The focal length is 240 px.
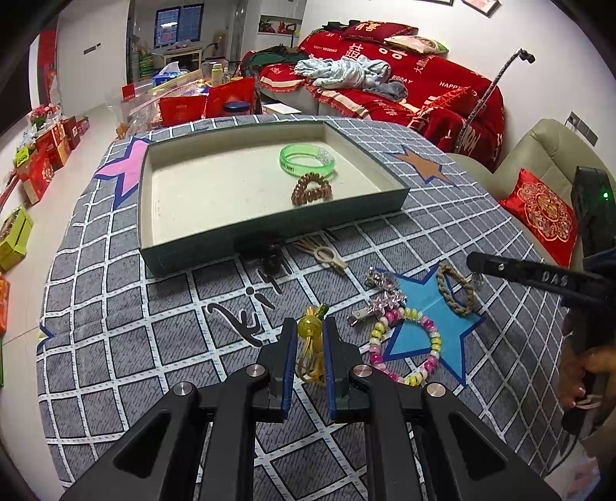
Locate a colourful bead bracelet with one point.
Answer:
[404, 347]

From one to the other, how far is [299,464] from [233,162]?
0.33 meters

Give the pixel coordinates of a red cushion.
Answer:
(539, 215)

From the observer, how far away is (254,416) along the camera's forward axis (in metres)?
0.07

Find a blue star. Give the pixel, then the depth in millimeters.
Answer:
(442, 327), 189 millimeters

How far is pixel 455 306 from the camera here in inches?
7.98

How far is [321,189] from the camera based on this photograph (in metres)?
0.26

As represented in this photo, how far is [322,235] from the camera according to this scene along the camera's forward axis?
23.3 centimetres

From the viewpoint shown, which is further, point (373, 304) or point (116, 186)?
point (116, 186)

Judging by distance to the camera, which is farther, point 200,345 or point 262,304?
point 262,304

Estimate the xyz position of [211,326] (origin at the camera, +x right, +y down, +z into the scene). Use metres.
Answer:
(-0.072, 0.045, 0.156)

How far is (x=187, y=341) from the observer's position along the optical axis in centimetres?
14.6

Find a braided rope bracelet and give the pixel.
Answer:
[456,292]

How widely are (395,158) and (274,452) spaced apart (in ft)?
1.53

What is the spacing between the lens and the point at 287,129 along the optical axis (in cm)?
33.7

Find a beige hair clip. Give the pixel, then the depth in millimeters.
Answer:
[327,256], 214 millimeters

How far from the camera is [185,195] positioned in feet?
0.77

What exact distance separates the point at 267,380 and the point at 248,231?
0.14 meters

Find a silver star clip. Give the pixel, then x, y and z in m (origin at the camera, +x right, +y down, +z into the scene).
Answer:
(379,304), at (0.056, 0.033, 0.186)

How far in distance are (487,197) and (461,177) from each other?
77 millimetres

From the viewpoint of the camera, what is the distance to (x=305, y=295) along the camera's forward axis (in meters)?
0.19

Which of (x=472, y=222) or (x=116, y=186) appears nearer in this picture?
(x=116, y=186)

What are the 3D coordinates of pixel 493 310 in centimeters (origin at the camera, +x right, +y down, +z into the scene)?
(21.3, 5.4, 21.3)
